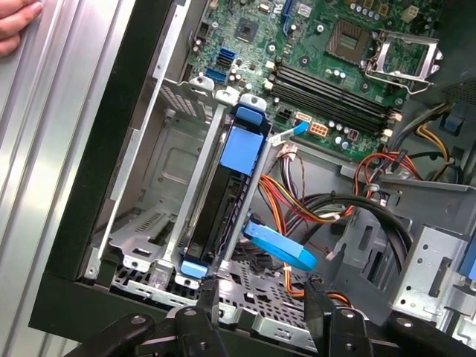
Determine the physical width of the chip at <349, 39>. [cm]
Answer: around 4.1 cm
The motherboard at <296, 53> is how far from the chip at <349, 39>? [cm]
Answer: around 6.4 cm
